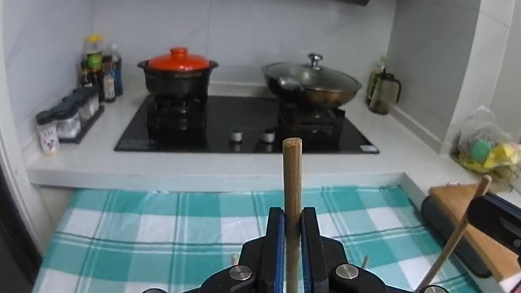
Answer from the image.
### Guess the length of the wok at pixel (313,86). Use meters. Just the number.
0.301

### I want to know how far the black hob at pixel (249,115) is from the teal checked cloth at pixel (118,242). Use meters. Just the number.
0.583

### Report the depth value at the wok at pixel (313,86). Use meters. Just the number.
0.778

